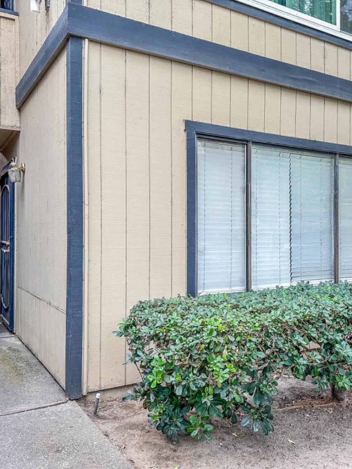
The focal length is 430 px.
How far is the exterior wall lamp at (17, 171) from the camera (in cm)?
452.3
